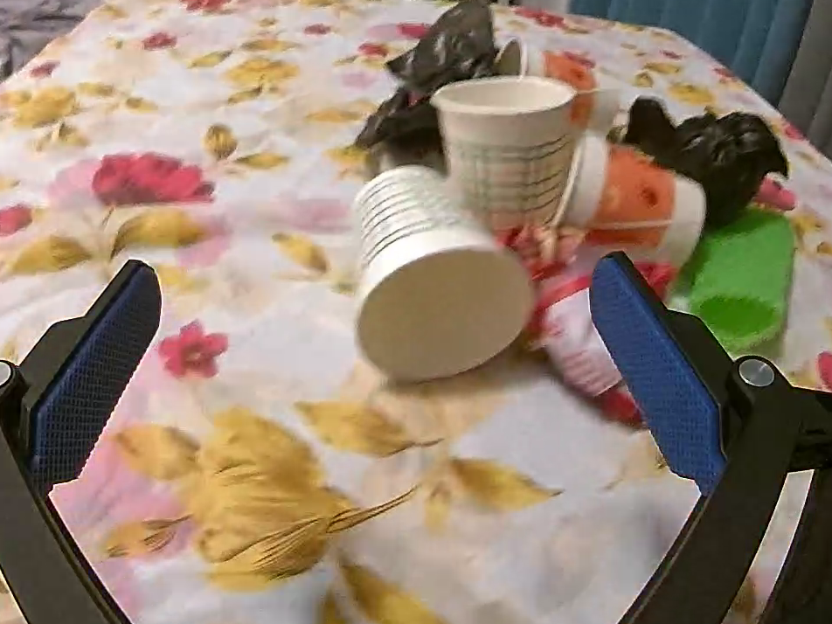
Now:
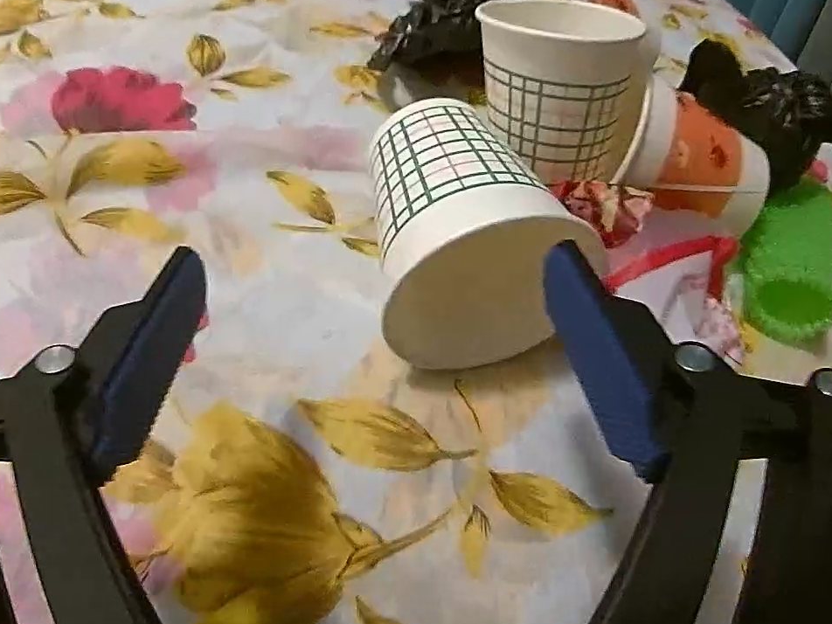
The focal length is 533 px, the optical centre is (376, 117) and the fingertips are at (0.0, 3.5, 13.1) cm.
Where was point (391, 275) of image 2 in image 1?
[357, 302]
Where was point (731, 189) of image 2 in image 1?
[666, 222]
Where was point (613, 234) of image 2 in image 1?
[552, 267]
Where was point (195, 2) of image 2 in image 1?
[209, 96]
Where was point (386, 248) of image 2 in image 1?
[359, 284]
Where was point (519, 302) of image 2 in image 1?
[469, 323]
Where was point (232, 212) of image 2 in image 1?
[243, 267]
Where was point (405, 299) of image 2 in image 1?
[370, 320]
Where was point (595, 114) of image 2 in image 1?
[534, 171]
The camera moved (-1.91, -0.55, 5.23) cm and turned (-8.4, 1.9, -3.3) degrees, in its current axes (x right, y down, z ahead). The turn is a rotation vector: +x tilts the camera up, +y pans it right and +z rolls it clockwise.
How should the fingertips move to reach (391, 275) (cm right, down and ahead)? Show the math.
In image 1: (357, 302)
Lens distortion: small
With the camera's turn undone = (357, 302) rotated by (8.4, -1.9, 3.3) degrees = (332, 217)
Disparity in x = 332 − 391 = -59 px
Pixels from centre = 332 − 376 = -44 px
Depth = (focal length × move right − pixels from centre × move ahead) / disparity = (533 × (-1.91) − (-44) × 5.23) / (-59) = (-1018.03 − (-230.12)) / (-59) = -787.91 / (-59) = 13.4 cm
Right of the camera = (x − centre x) × depth / focal length = (391 − 376) × 13.4 / 533 = 0.4 cm
Down from the camera = (y − centre y) × depth / focal length = (275 − 117) × 13.4 / 533 = 4.0 cm
Offset = (right, down, depth) − fingertips = (0.4, 4.0, 13.4) − (0.0, 3.5, 13.1) = (0.4, 0.5, 0.3) cm
Between the fingers? yes
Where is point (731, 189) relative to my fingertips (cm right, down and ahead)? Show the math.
In image 1: (666, 222)
Lens distortion: too large to triangulate
Estimated depth ≈ 18.6 cm
Right of the camera ≈ 14.9 cm
Down from the camera ≈ 3.0 cm
Offset = (right, down, depth) − fingertips = (14.9, 3.0, 18.6) − (0.0, 3.5, 13.1) = (14.9, -0.5, 5.5) cm
Between the fingers? no
